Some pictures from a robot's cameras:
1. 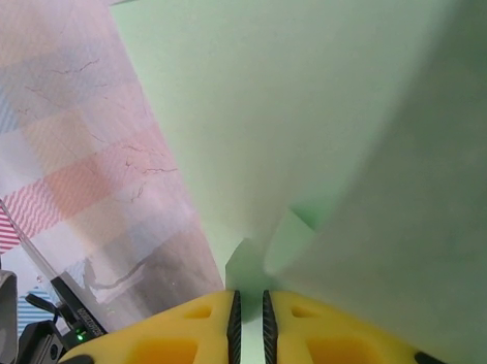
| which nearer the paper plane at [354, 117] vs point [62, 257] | The paper plane at [354, 117]. |
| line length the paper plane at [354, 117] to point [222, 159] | 1.4 inches. |
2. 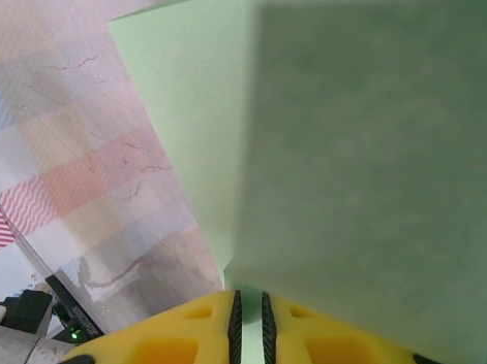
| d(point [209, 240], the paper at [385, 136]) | 2.4 inches. |
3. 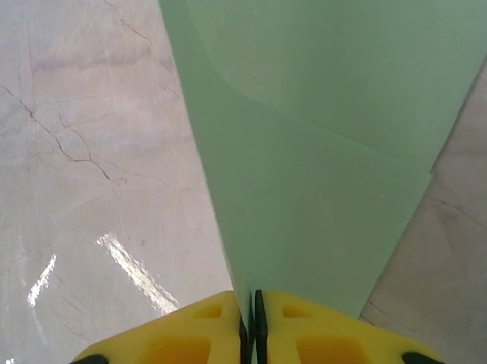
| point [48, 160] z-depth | 6.4 inches. |
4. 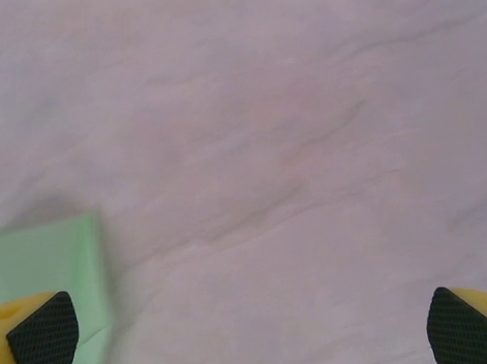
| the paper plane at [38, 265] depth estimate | 12.2 inches. |
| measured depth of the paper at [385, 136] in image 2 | 2.0 inches. |
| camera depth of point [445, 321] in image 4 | 3.5 inches. |
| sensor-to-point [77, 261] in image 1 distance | 11.9 inches. |
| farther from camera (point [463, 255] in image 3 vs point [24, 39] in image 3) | Point [24, 39] in image 3. |
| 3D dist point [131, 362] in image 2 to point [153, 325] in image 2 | 0.3 inches. |
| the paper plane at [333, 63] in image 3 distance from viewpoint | 3.8 inches. |
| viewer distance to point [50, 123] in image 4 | 13.9 inches. |
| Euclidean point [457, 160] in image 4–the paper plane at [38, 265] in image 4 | 13.4 inches. |
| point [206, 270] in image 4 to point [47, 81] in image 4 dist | 9.0 inches. |
